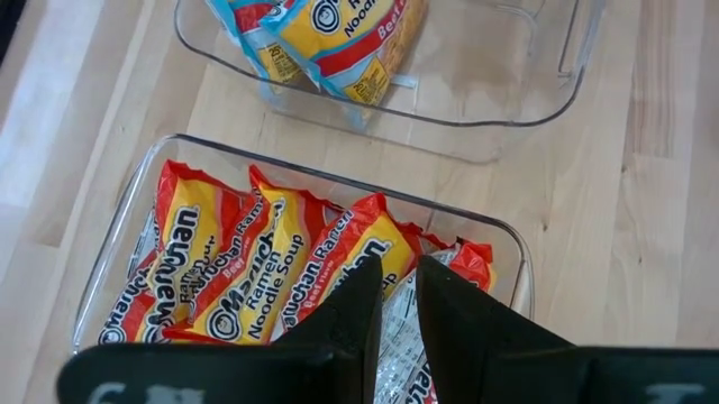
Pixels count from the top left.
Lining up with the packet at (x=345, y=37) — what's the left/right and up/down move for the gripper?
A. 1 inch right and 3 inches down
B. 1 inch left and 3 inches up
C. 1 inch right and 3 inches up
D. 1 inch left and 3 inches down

B. 1 inch left and 3 inches up

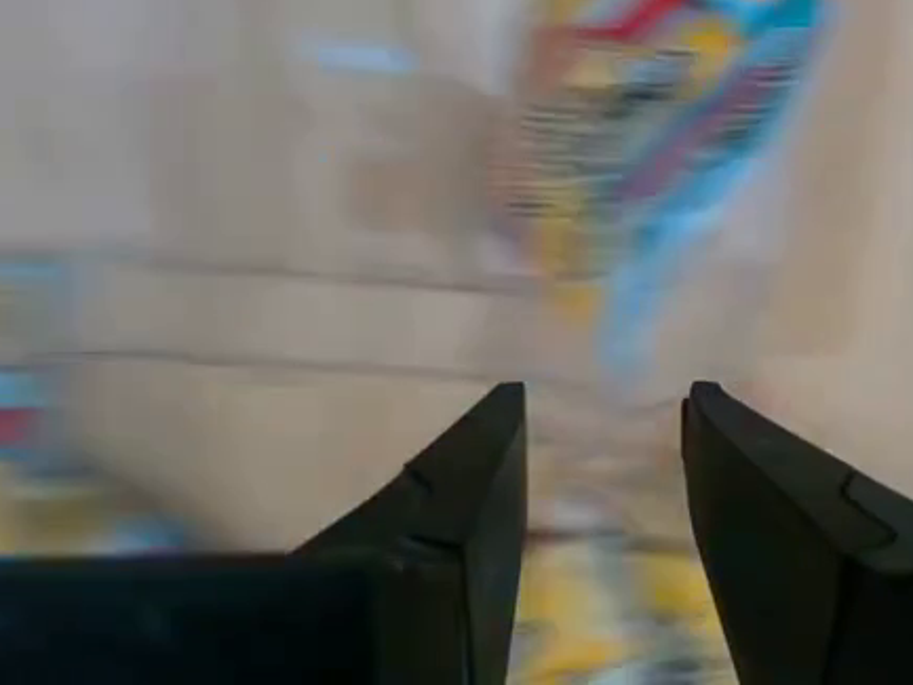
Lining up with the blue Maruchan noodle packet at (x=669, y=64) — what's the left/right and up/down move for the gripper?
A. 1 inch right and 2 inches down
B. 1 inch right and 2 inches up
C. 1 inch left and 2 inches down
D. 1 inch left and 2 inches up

B. 1 inch right and 2 inches up

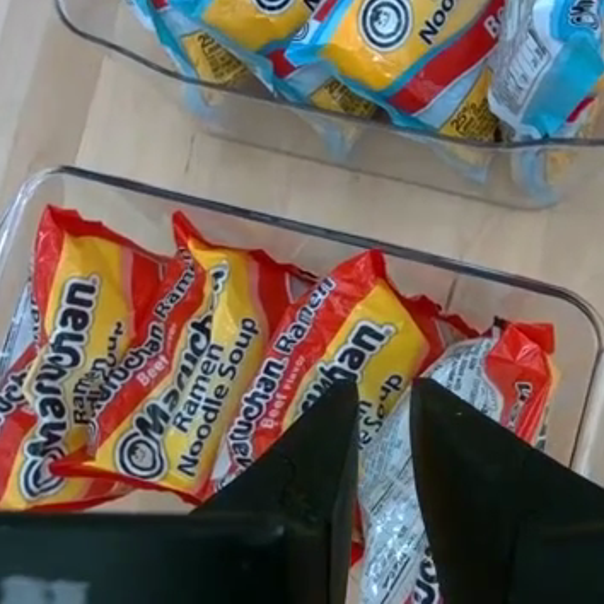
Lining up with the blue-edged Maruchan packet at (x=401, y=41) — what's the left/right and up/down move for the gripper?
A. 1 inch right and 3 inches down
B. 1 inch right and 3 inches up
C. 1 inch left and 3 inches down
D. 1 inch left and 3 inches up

B. 1 inch right and 3 inches up

